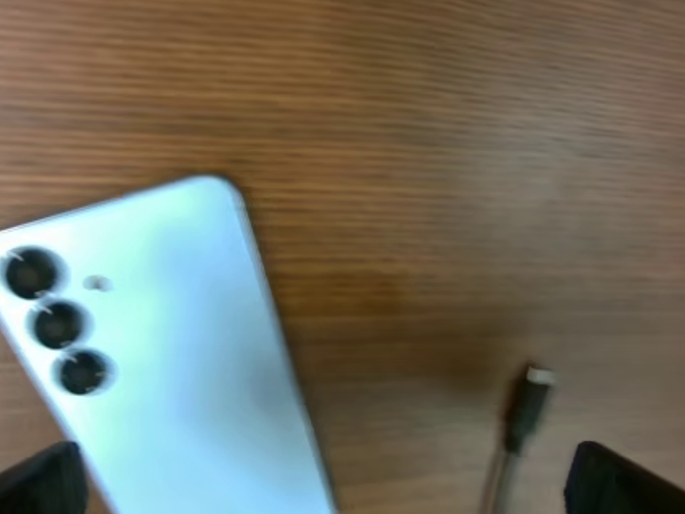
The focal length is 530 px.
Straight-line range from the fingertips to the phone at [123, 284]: 8 centimetres.
